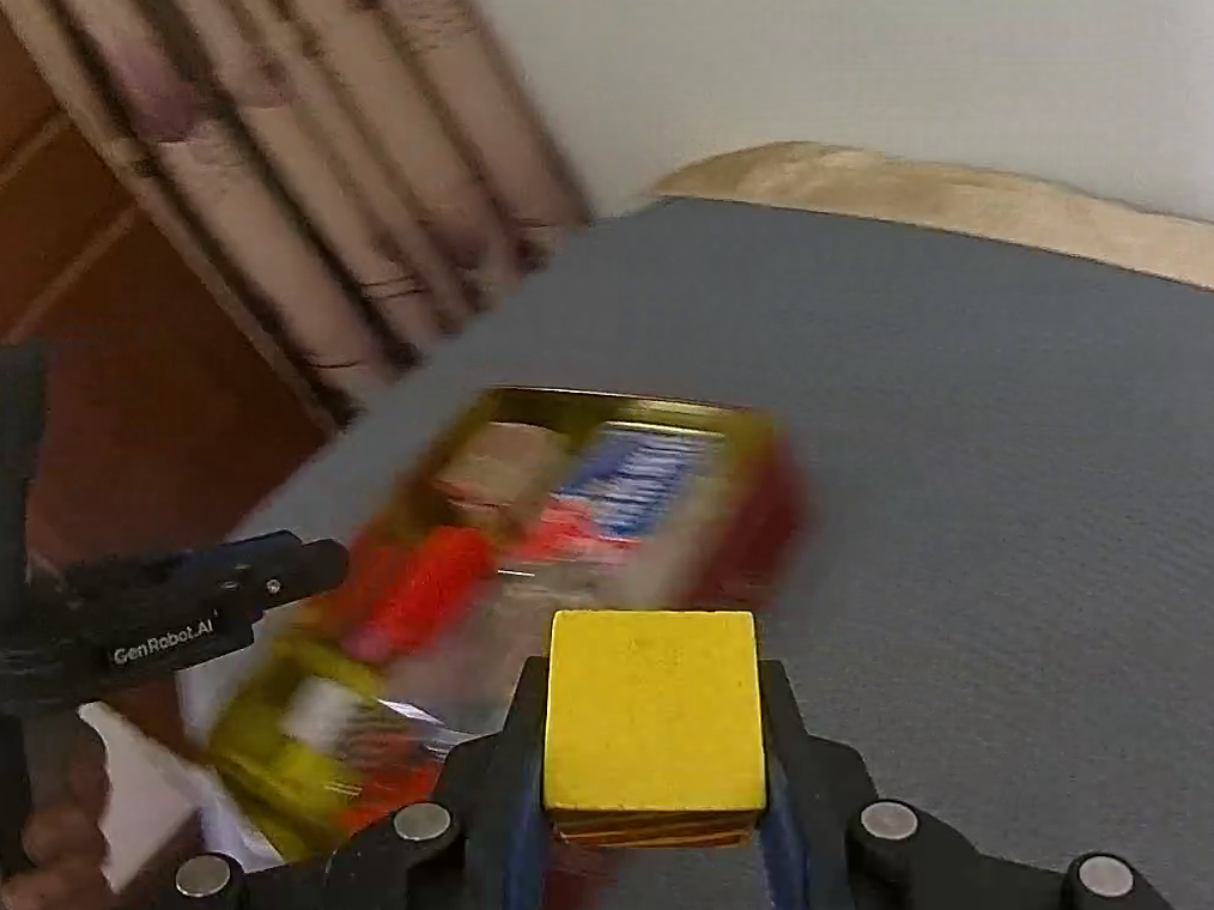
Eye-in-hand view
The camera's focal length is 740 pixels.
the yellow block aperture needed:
0.029 metres
